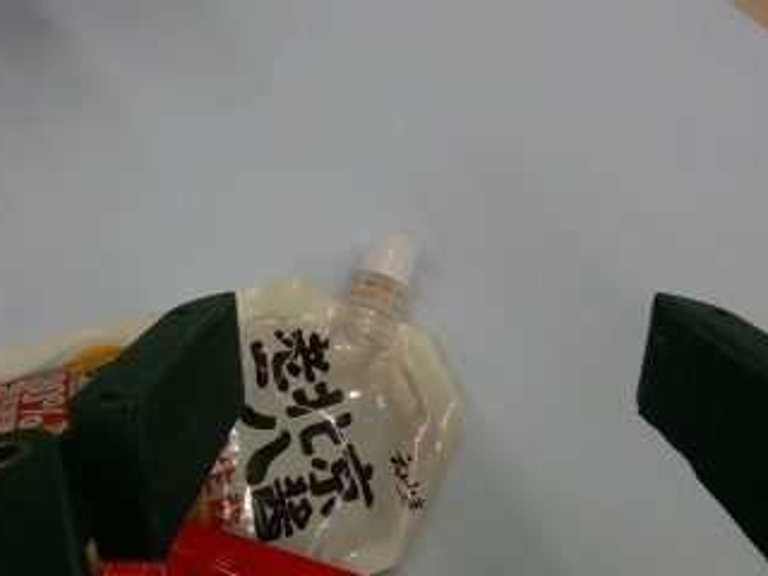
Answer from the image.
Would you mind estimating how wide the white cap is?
0.6 in
